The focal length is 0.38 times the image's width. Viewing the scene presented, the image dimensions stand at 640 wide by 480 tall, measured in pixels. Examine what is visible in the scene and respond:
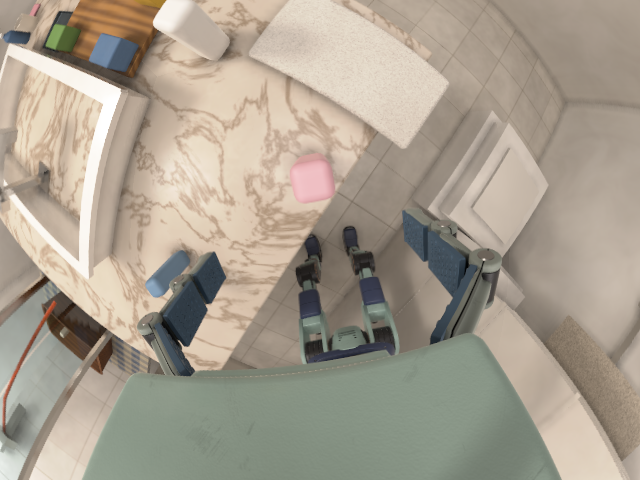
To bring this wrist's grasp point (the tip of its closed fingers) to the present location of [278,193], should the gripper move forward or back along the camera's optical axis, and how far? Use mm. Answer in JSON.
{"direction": "forward", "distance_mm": 384}

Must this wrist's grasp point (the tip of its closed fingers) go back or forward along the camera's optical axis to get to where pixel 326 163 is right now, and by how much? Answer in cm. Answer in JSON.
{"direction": "forward", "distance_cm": 17.4}

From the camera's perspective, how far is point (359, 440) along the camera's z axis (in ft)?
0.09

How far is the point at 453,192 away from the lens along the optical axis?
1131 mm

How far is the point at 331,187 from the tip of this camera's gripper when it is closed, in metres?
0.21

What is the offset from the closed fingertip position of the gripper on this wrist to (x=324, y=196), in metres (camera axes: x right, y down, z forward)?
(0.015, -0.070, 0.190)

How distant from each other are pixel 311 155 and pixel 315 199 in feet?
0.45

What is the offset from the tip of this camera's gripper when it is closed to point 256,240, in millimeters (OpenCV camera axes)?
(-153, -3, 430)

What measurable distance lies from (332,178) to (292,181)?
0.198 feet

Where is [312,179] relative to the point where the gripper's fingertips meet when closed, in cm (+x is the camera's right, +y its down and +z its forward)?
(-0.3, -9.3, 17.7)

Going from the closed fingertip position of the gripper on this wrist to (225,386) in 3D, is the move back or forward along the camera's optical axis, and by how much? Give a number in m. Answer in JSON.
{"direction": "back", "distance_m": 0.128}

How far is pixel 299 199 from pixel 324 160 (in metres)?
0.07

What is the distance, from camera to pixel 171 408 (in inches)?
1.45

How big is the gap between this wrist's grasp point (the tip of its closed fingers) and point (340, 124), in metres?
0.42

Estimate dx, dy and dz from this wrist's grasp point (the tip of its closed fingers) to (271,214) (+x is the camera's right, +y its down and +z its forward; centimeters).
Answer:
(-10.9, -6.6, 40.4)

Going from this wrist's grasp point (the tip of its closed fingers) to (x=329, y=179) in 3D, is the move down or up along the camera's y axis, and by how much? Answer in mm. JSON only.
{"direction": "up", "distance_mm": 94}

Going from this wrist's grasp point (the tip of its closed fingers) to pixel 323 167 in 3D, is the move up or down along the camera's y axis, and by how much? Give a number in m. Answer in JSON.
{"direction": "up", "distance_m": 0.110}

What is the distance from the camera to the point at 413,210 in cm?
15.2

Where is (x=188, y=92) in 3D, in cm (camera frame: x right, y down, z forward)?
(-31.3, -35.1, 44.1)

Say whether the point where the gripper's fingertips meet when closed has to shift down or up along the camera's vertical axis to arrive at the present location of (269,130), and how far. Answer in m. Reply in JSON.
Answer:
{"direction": "up", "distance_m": 0.249}
